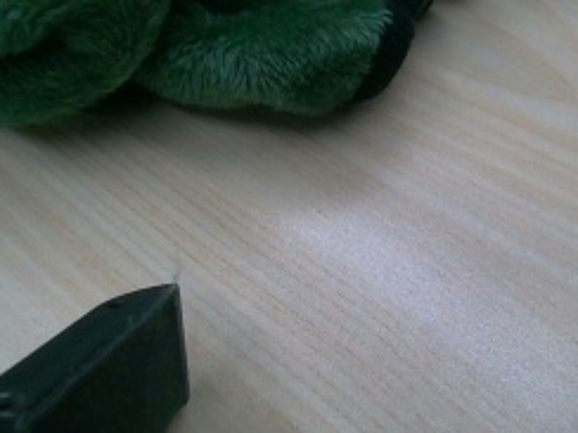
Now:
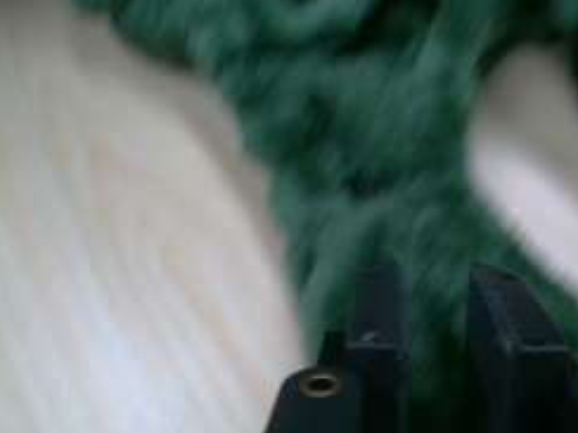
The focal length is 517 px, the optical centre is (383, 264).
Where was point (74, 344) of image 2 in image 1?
out of view
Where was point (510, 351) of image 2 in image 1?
on the gripper
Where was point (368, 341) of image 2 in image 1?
on the gripper
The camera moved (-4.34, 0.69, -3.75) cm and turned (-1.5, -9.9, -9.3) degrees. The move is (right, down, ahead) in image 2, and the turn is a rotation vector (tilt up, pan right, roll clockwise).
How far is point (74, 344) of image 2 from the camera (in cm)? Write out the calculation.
In image 1: out of view, so can't triangulate
Estimated depth ≈ 14.5 cm
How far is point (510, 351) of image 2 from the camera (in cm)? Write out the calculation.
In image 1: it moves with the camera, so can't triangulate
Estimated depth ≈ 6.9 cm
